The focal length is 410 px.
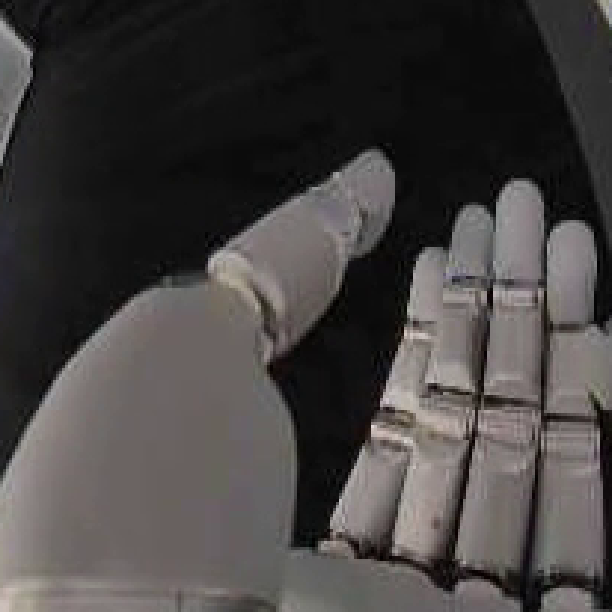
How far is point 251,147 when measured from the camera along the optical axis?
0.908 meters

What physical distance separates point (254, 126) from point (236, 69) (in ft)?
0.630

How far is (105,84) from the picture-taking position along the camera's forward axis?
4.161 feet

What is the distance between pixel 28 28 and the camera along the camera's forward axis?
157.8 cm

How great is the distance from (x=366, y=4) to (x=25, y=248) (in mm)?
1260

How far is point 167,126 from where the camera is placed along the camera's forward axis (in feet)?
3.447

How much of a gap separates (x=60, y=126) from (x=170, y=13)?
0.548m

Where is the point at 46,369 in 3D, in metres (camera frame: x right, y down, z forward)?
(-0.750, 0.141, 1.012)

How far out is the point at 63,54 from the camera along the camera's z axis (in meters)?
1.521

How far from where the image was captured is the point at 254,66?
98.1 centimetres

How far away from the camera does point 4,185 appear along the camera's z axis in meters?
1.423

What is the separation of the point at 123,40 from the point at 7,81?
2.673 ft

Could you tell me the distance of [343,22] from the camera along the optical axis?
2.980 feet

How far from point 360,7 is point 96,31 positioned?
1.209 meters

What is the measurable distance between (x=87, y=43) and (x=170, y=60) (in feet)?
2.160

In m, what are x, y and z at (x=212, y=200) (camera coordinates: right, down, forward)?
(-0.217, -0.198, 0.912)

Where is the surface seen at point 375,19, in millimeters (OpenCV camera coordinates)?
(167, -553, 873)

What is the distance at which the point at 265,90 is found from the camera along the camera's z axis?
3.081 feet
